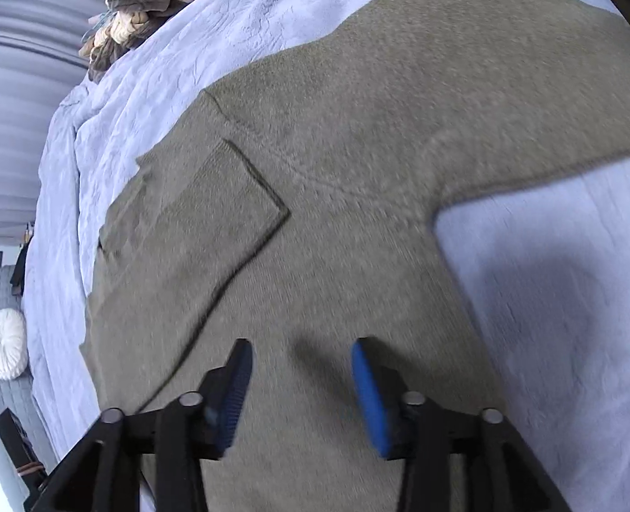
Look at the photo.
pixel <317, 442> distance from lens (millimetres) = 139
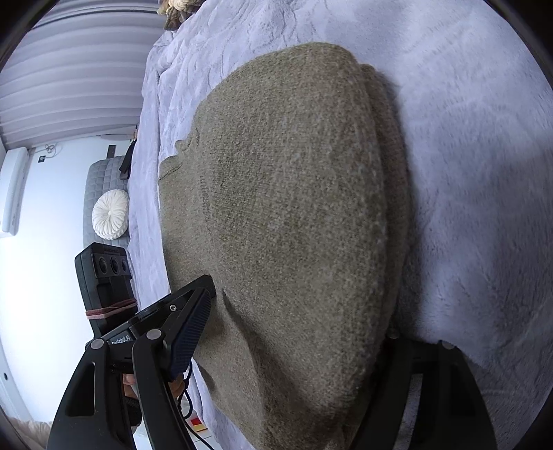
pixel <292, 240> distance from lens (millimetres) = 64
